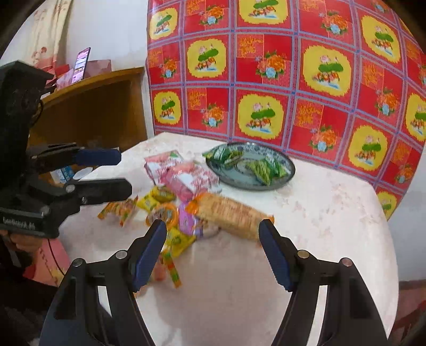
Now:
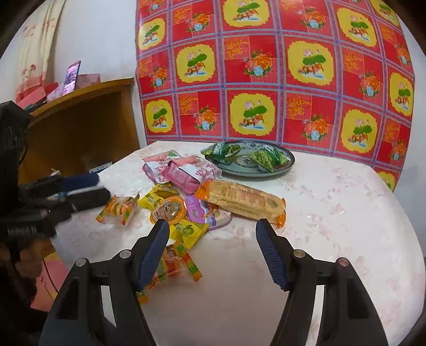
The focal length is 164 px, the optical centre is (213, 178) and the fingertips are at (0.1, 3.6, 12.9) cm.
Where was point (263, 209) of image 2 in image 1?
[248, 229]
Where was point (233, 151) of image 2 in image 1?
[233, 157]
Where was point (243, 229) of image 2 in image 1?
[229, 242]
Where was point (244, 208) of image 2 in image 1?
[230, 226]
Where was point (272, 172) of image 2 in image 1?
[268, 185]
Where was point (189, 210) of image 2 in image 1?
[181, 219]
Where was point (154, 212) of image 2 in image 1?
[150, 217]
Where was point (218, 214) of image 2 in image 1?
[207, 226]
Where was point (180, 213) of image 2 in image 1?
[173, 220]
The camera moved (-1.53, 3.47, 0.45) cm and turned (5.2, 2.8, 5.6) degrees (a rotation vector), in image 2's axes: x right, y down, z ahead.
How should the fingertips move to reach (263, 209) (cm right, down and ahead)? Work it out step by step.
In image 1: (248, 229)
Lens distortion: small
Corrected for the turn = (248, 229) rotated by (-5.2, -2.8, -5.6) degrees = (246, 242)
Disparity in y = 242 − 209 = 33 px
Pixels from centre = 242 − 178 = 64 px
Depth = (focal length × move down − pixels from centre × move ahead) ÷ disparity = (164 × 3.47 − 64 × 0.45) ÷ 33 = (569.08 − 28.8) ÷ 33 = 540.28 ÷ 33 = 16.4 cm
Right of the camera ≈ 5.2 cm
Down from the camera ≈ 3.2 cm
From the fingertips = (right, down, depth) − fingertips = (5.2, 3.2, 16.4) − (0.1, 3.6, 12.9) = (5.1, -0.4, 3.5) cm
Between the fingers? no
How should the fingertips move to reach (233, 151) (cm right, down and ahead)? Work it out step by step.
In image 1: (233, 157)
Lens distortion: small
Corrected for the turn = (233, 157) rotated by (-5.2, -2.8, -5.6) degrees = (223, 171)
Disparity in y = 171 − 151 = 20 px
Pixels from centre = 171 − 178 = -7 px
Depth = (focal length × move down − pixels from centre × move ahead) ÷ disparity = (164 × 3.47 − (-7) × 0.45) ÷ 20 = (569.08 − (-3.15)) ÷ 20 = 572.23 ÷ 20 = 28.6 cm
Right of the camera = (x − centre x) × depth ÷ focal length = (233 − 213) × 28.6 ÷ 164 = 3.5 cm
Down from the camera = (y − centre y) × depth ÷ focal length = (151 − 178) × 28.6 ÷ 164 = -4.7 cm
From the fingertips = (right, down, depth) − fingertips = (3.5, -4.7, 28.6) − (0.1, 3.6, 12.9) = (3.4, -8.3, 15.7) cm
Between the fingers? no
